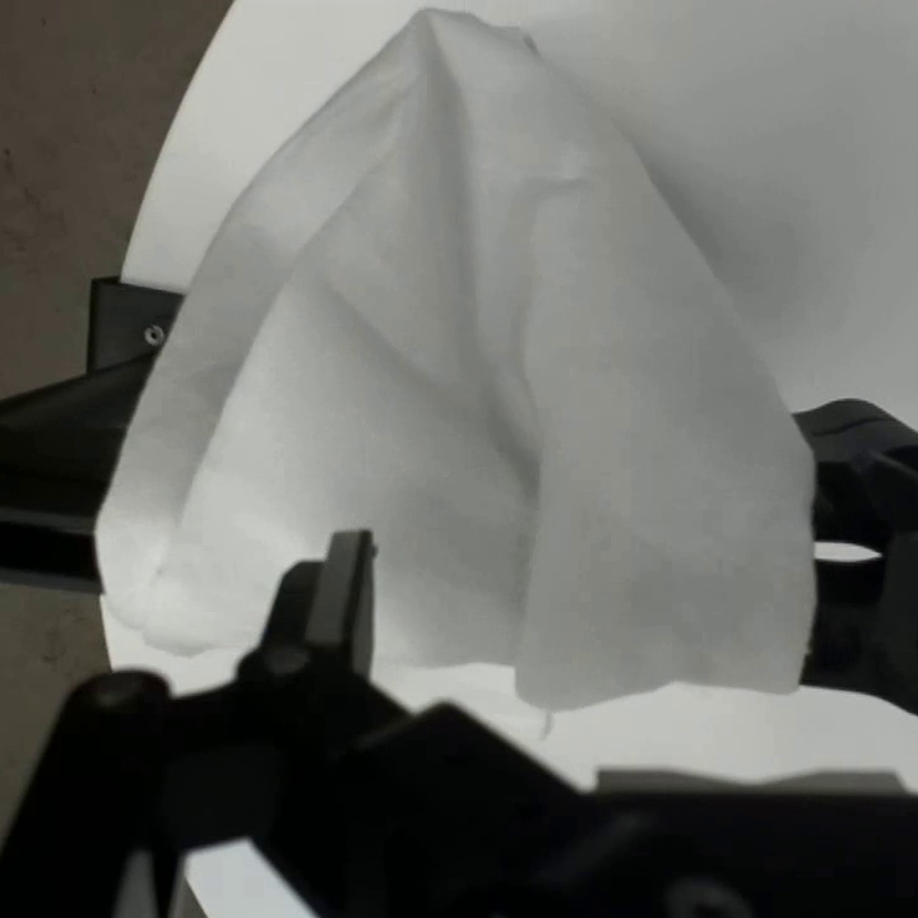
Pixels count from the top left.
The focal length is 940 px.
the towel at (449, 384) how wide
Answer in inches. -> roughly 5.4 inches
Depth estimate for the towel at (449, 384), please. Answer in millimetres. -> 197 millimetres or so.
